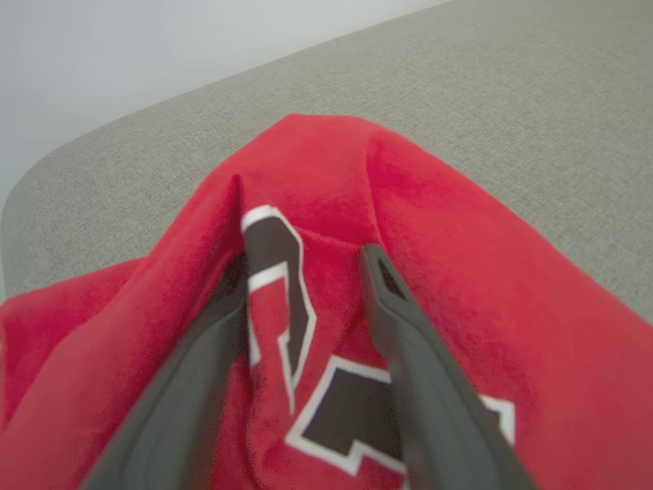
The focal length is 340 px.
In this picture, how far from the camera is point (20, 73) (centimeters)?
28.6
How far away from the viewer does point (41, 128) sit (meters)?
0.332
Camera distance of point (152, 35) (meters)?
0.328
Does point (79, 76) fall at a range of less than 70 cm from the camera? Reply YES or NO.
YES
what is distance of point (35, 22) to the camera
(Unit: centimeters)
26.7
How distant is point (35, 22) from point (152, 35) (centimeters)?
10.4
